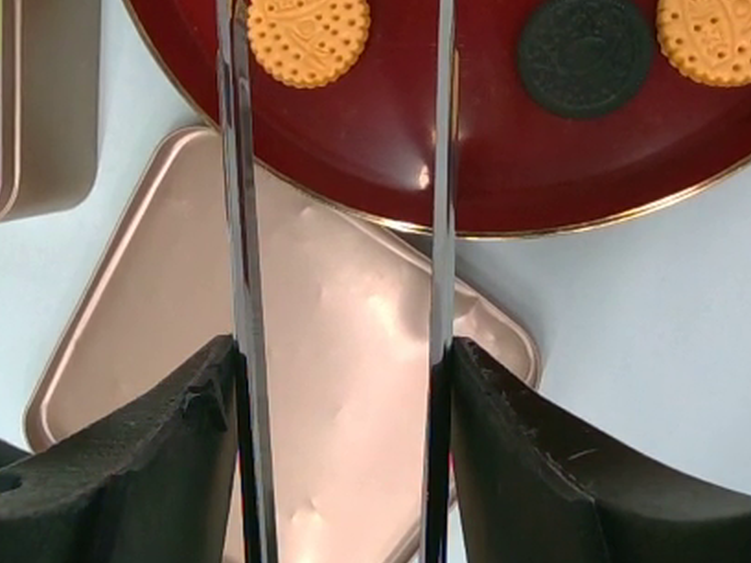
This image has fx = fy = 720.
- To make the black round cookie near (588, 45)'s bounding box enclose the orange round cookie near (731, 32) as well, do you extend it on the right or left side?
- right
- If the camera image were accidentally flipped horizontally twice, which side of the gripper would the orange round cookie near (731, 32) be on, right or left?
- right
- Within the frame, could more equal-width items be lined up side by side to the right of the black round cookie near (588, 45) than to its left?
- no
